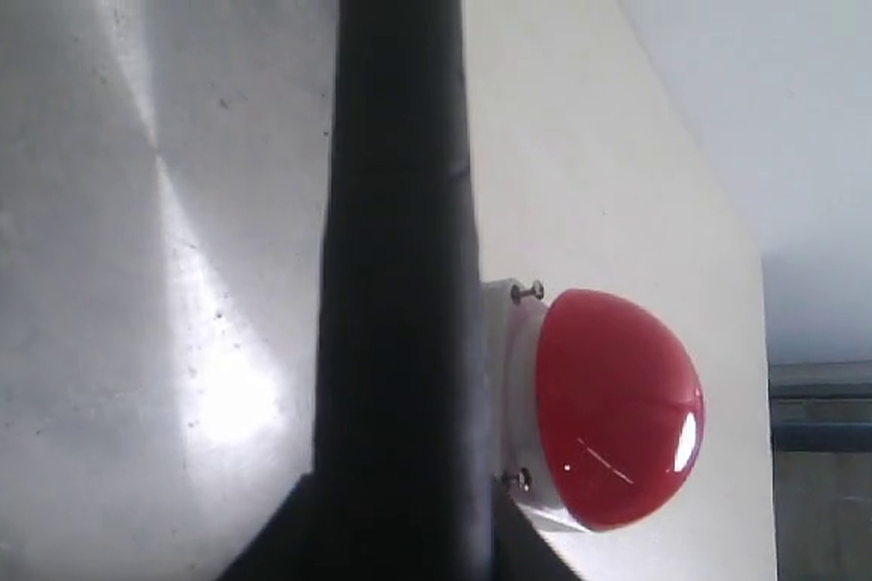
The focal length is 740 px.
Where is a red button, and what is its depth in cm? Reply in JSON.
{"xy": [616, 380], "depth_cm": 25.2}
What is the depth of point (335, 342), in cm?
7.9
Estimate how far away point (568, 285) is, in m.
0.383
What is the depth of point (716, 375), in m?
0.642
